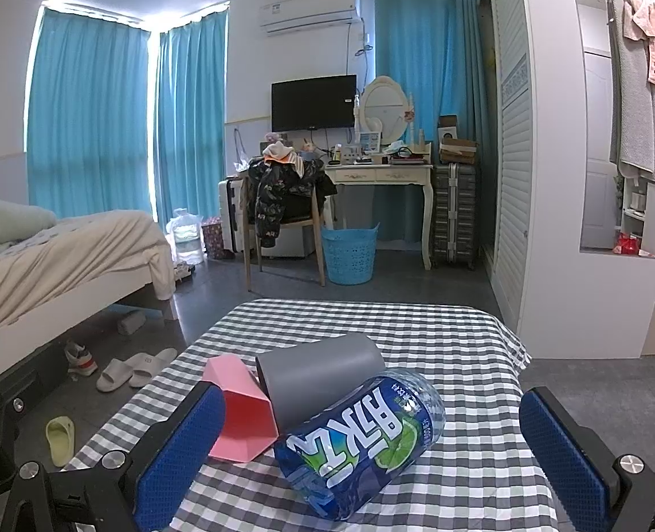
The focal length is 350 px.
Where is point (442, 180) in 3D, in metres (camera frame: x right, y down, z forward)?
(0.739, -0.570, 2.180)

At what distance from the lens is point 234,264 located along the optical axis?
2743mm

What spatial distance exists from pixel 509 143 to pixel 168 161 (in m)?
3.34

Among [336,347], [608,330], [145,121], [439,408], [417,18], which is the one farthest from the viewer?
[145,121]

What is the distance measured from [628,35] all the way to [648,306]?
1.05 meters

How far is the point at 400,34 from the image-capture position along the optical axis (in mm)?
2360

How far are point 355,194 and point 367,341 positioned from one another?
2531 mm

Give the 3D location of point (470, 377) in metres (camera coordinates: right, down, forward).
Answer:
(0.147, 0.116, 0.336)

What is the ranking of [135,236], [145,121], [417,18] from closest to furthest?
[135,236] → [417,18] → [145,121]

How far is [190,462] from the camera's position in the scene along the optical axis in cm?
8.2

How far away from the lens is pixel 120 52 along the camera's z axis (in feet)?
8.75

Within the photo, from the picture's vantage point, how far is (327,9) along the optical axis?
2395mm

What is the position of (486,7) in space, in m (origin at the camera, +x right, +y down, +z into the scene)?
(1.122, -2.022, 1.970)

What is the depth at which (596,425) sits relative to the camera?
2.519 feet

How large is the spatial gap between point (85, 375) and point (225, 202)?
1.86 metres

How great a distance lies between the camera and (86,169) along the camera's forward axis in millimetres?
2632

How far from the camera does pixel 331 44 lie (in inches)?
100.50

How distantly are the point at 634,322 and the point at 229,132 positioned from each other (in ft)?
10.97

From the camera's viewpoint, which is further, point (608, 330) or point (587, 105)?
point (608, 330)

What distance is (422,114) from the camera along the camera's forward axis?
8.128ft

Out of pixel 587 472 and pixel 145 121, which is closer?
pixel 587 472

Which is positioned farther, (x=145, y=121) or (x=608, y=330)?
(x=145, y=121)

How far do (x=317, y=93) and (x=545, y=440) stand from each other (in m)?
2.96
